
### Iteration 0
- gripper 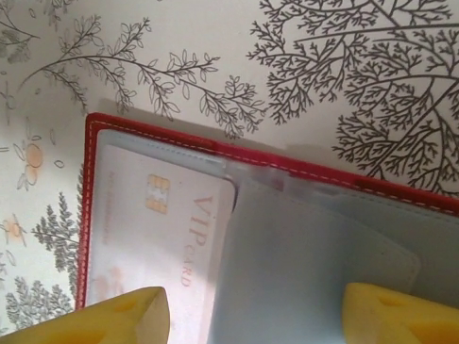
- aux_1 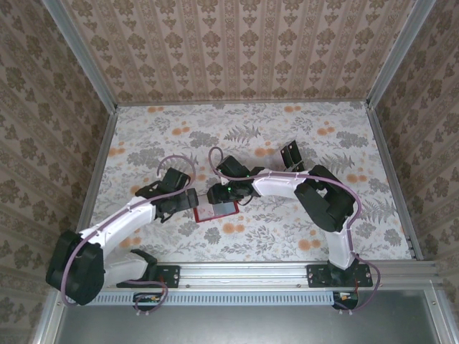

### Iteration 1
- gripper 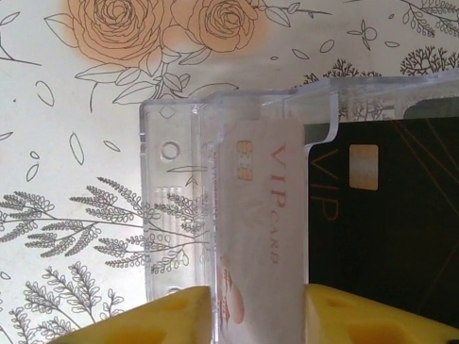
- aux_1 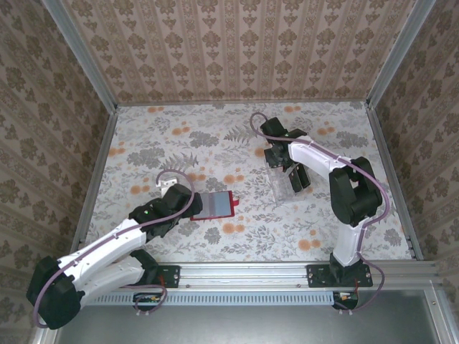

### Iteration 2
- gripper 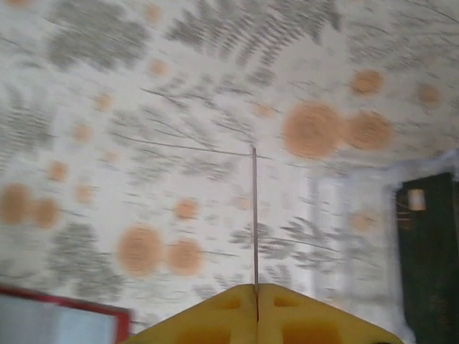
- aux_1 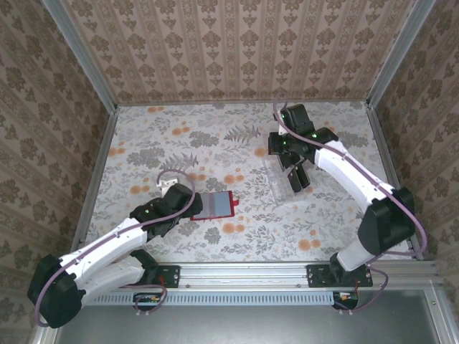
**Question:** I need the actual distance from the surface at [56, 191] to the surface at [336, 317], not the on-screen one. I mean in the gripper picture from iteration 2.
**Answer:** 33.4 centimetres

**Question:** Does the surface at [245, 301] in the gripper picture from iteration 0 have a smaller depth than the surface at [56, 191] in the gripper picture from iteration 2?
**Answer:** yes

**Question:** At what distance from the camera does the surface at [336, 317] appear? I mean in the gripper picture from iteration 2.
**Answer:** 7.2 centimetres

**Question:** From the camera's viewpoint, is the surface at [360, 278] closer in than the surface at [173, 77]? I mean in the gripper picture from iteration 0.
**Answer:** yes

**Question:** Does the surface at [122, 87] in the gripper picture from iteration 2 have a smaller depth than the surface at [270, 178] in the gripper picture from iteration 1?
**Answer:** no

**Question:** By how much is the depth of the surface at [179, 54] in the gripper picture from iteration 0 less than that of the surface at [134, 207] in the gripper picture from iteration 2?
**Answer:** 20.2 centimetres

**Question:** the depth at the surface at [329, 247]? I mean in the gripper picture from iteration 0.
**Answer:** 9.2 centimetres

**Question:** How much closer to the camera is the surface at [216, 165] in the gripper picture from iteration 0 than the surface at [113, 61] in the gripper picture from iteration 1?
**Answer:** 4.2 centimetres

